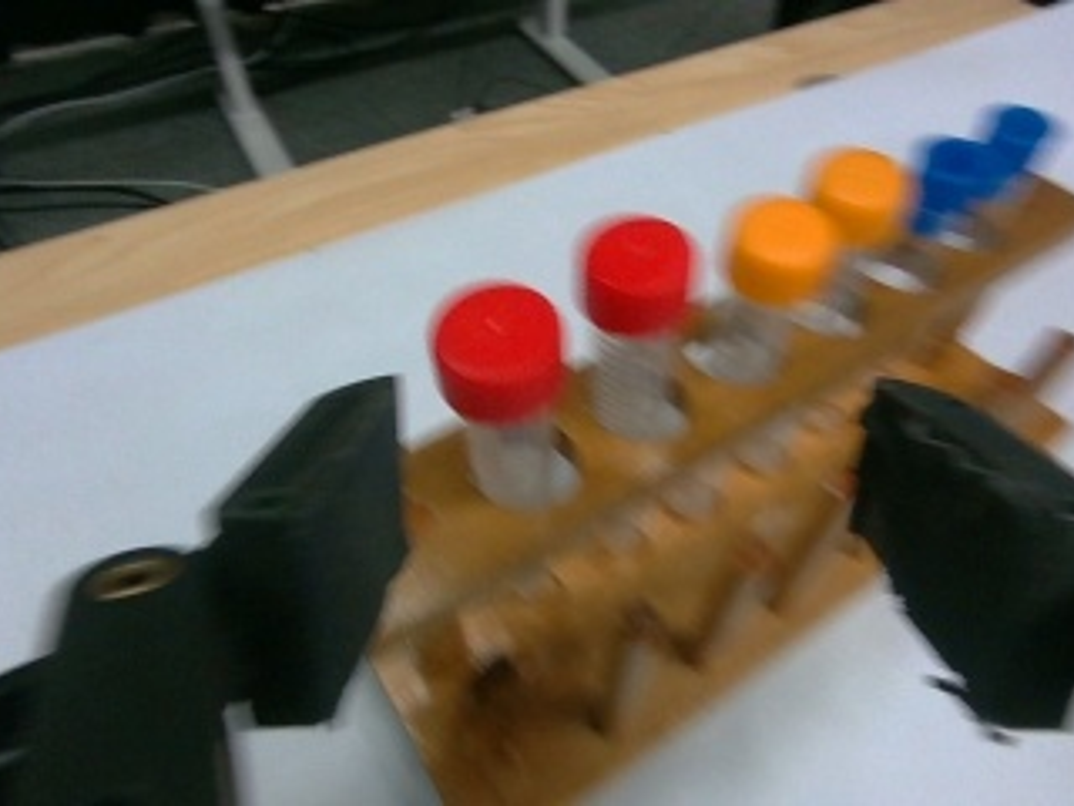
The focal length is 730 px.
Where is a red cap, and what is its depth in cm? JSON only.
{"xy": [498, 337], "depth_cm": 11.5}
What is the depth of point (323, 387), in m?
0.276
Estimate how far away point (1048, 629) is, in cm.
6.7
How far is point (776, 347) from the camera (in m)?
0.158
